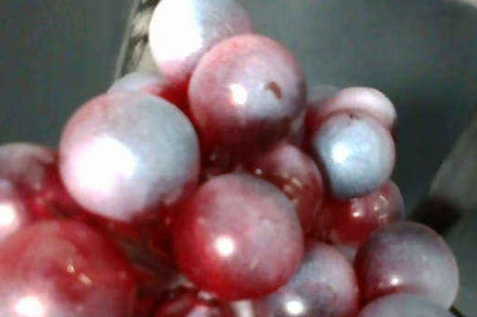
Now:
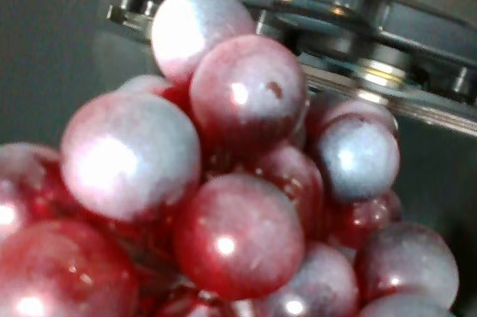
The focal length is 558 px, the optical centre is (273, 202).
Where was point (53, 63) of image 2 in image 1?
[43, 59]
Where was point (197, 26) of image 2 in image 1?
[191, 27]
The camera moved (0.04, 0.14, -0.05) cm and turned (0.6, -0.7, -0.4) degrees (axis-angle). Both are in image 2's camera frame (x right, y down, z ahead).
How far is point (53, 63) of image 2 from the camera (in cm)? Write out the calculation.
In image 1: (43, 59)
Lens distortion: small
Corrected for the turn = (43, 59) rotated by (-0.6, 0.7, 0.4) degrees = (53, 64)
Shift in y = 64 − 63 = 1 px, too small to triangulate
Estimated depth ≈ 50.8 cm
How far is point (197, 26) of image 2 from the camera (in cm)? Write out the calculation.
In image 1: (191, 27)
Lens distortion: small
Corrected for the turn = (191, 27) rotated by (-0.6, 0.7, 0.4) degrees = (199, 33)
Shift in y = 33 − 26 = 7 px, too small to triangulate
Estimated depth ≈ 9.7 cm
